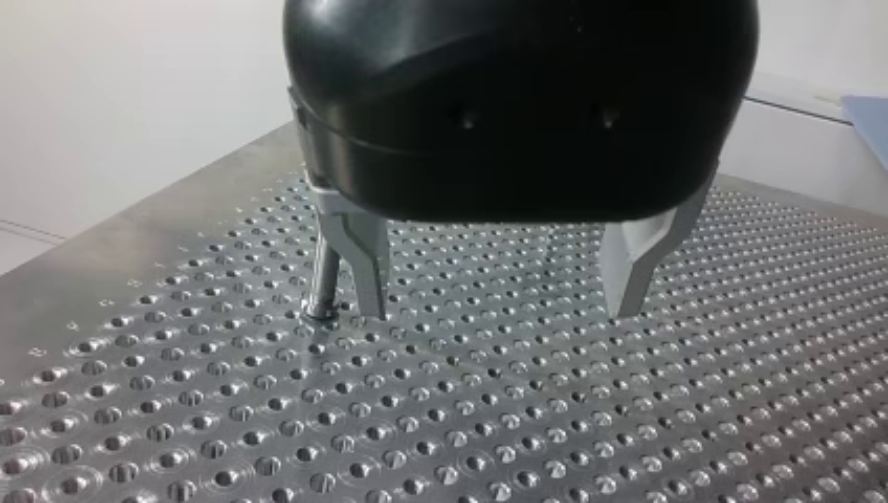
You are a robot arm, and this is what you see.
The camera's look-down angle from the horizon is 26 deg.
